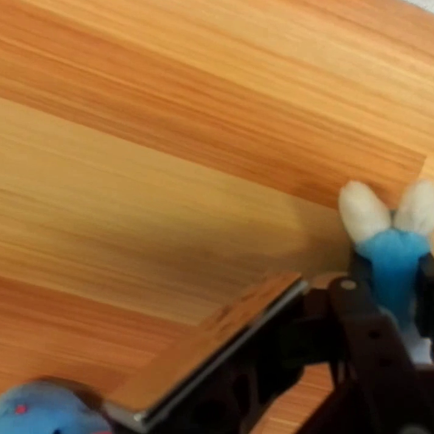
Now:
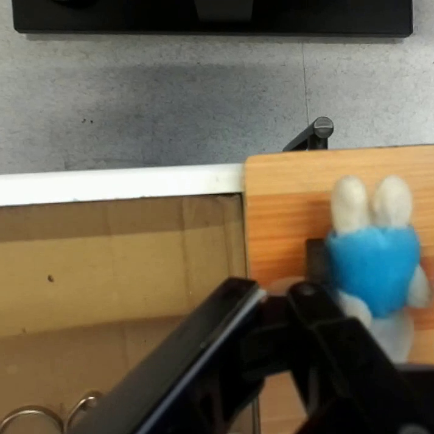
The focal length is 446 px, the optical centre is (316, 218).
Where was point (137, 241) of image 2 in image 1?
out of view
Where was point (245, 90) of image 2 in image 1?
out of view
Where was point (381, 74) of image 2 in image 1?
out of view
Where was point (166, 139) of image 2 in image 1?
out of view
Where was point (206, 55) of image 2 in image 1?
out of view
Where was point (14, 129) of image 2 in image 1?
out of view
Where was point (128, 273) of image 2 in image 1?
out of view
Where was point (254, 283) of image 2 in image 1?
on the gripper
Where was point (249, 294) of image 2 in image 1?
on the gripper
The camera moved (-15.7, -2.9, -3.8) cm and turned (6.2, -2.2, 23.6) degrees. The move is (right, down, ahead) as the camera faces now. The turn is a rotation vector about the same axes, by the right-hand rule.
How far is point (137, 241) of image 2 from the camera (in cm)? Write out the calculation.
Match in image 1: out of view, so can't triangulate
Depth by eye ≈ 24.8 cm
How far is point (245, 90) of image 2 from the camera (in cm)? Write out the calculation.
Match in image 1: out of view, so can't triangulate
Depth by eye ≈ 75.5 cm
